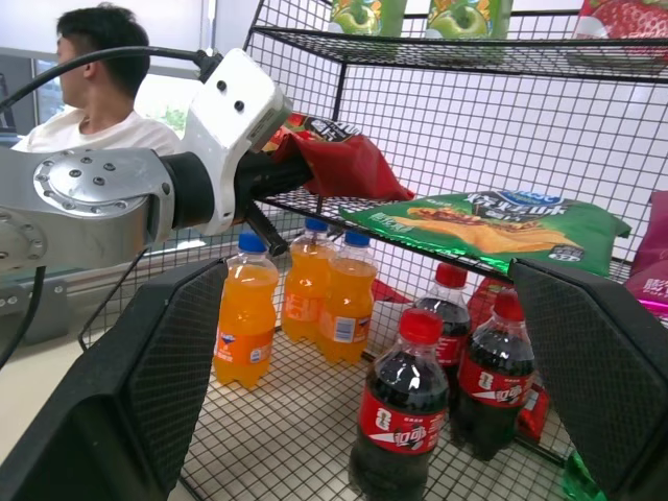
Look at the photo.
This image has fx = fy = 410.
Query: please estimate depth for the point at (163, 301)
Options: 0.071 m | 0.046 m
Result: 0.071 m
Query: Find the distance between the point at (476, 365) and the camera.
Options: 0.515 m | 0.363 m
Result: 0.363 m
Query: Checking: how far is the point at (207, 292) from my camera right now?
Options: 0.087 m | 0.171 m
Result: 0.087 m
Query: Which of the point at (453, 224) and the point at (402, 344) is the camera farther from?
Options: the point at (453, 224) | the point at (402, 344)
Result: the point at (402, 344)
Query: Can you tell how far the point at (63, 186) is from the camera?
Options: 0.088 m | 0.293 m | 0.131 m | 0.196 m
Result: 0.196 m
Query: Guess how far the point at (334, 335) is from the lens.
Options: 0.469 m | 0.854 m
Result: 0.469 m
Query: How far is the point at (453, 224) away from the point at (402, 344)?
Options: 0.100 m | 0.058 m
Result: 0.100 m
